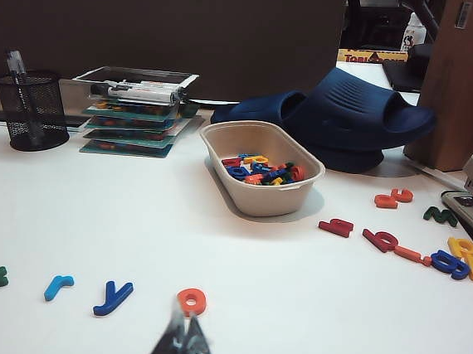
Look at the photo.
<question>If you guide a person facing the camera toward the slippers by clock directions, with 12 straight ahead, is it closer to 3 o'clock or 9 o'clock?</question>
<answer>9 o'clock.</answer>
<question>A gripper heading camera-left to come level with the slippers halts here. Which error is this, overshot or stopped short?</question>
<answer>Overshot.</answer>
